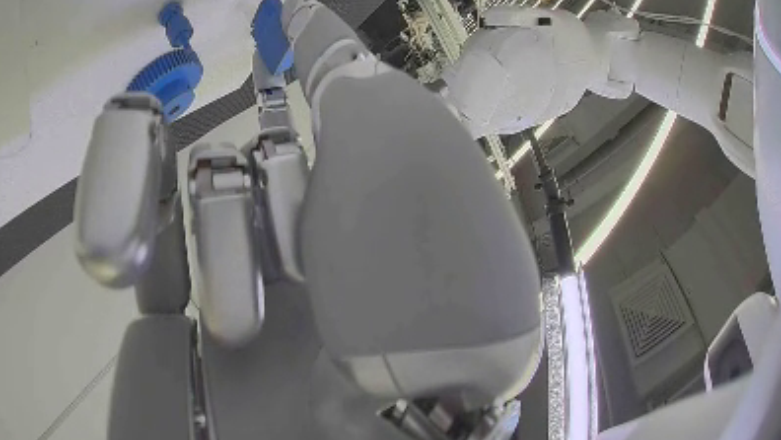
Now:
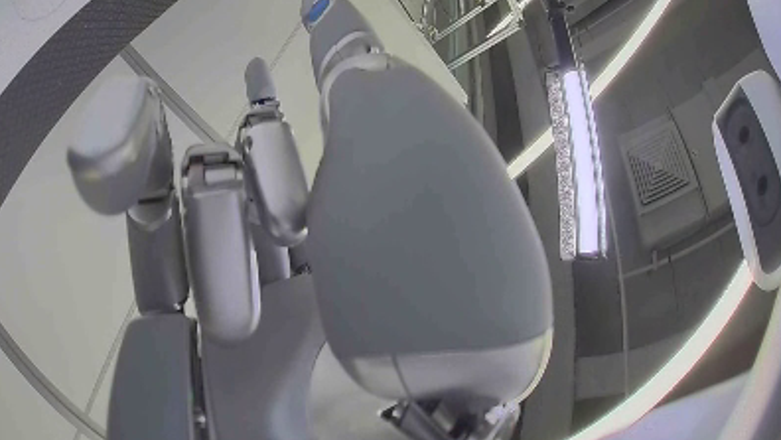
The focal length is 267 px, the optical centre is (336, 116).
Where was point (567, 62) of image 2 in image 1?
[565, 266]
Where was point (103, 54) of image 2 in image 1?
[45, 232]
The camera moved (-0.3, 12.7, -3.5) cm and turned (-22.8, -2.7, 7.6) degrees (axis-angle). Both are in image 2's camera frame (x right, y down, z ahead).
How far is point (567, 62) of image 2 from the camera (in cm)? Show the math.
In image 1: (565, 266)
Lens distortion: too large to triangulate
Depth by eye ≈ 53.6 cm
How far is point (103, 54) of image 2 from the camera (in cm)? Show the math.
In image 1: (45, 232)
Lens distortion: too large to triangulate
Depth by eye ≈ 26.0 cm
